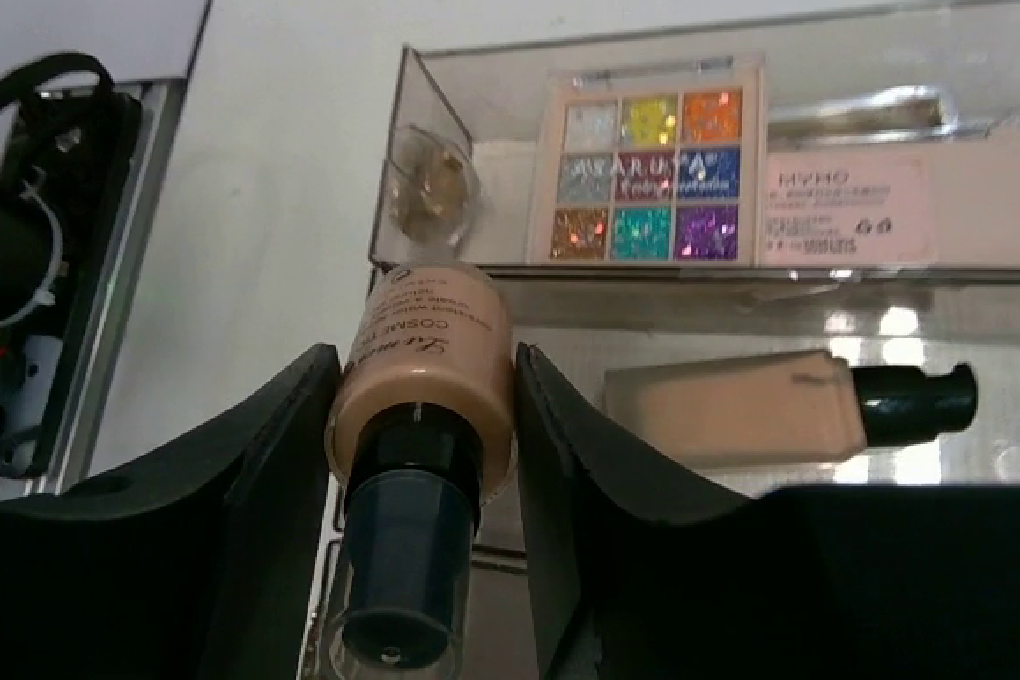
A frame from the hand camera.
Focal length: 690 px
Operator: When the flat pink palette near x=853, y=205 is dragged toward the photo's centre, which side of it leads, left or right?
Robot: left
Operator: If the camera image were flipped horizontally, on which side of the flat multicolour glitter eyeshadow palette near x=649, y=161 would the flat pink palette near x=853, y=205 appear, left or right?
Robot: left
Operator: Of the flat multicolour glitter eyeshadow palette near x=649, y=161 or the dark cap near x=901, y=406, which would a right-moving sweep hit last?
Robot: the dark cap
